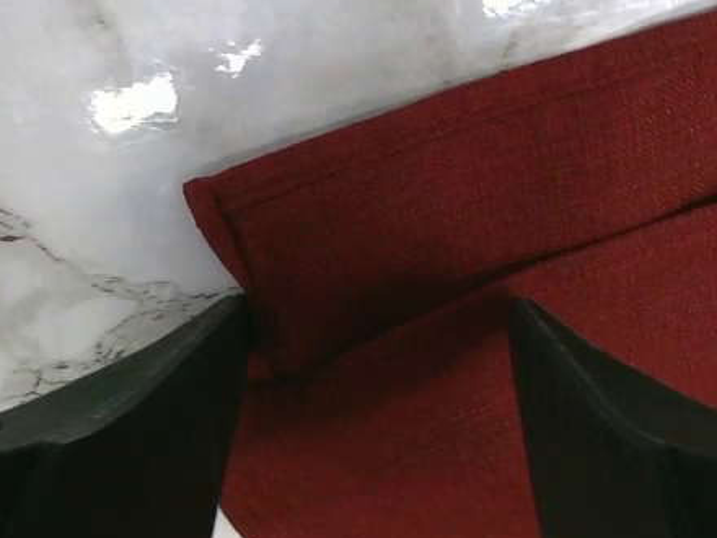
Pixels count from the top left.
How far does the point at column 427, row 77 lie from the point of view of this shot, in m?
About 0.137 m from the camera.
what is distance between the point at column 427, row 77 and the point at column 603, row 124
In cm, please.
4.2 cm or so.
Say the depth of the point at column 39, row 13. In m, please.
Approximately 0.128 m.
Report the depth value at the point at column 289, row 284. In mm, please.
Roughly 148 mm from the viewpoint.
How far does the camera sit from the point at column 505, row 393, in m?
0.165 m or so.
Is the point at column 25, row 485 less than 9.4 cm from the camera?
yes
